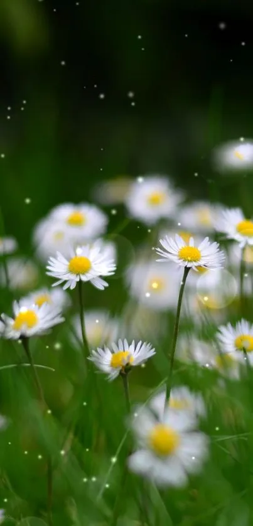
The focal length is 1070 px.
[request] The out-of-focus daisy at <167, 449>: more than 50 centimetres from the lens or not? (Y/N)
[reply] N
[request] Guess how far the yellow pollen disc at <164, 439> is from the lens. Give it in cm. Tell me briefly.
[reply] Somewhere near 30.3 centimetres.
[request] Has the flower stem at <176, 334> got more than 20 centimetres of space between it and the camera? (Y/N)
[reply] Y
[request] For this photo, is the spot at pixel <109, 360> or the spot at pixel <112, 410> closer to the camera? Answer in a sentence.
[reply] The closer one is the spot at pixel <109, 360>.
